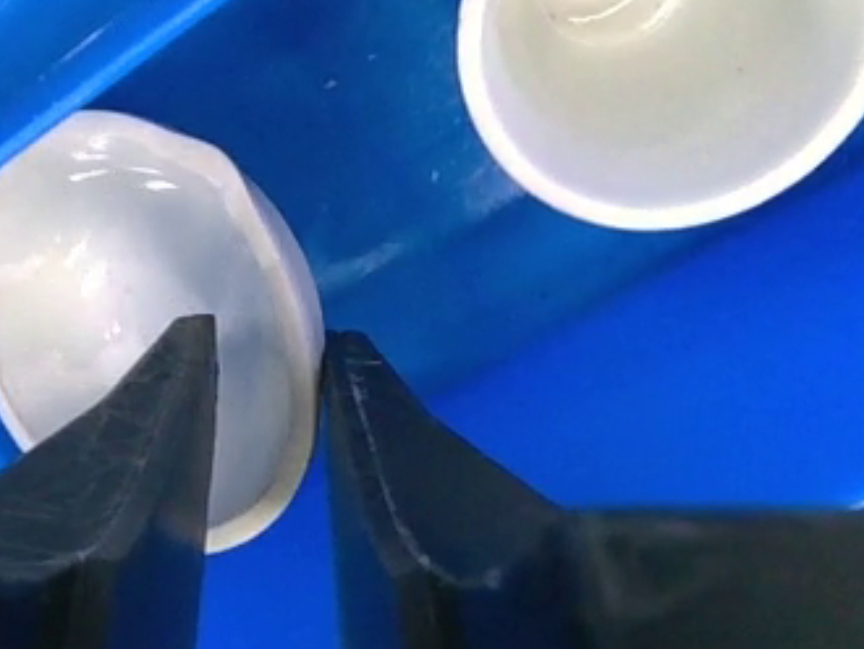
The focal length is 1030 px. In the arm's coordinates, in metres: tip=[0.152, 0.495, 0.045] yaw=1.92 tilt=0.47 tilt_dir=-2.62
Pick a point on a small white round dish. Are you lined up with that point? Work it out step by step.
Small white round dish: at (100, 276)
Where the gripper would land: (265, 350)
Offset right in the picture ≈ -0.025 m
Offset up in the picture ≈ 0.008 m
Picture right, in the arm's axes = (cos(yaw), sin(yaw)) = (cos(1.92), sin(1.92)) = (-0.342, 0.940)
Picture up, in the arm's axes = (-sin(yaw), cos(yaw)) = (-0.940, -0.342)
Move = offset right · picture right + offset up · picture up = -0.025 · (-0.342, 0.940) + 0.008 · (-0.940, -0.342) = (0.001, -0.026) m
New position = tip + move = (0.152, 0.495) + (0.001, -0.026) = (0.153, 0.469) m
Length of the move = √(0.001² + (-0.026)²) = 0.026 m
Lined up (within 0.02 m)? 0.026 ≥ 0.02, so no
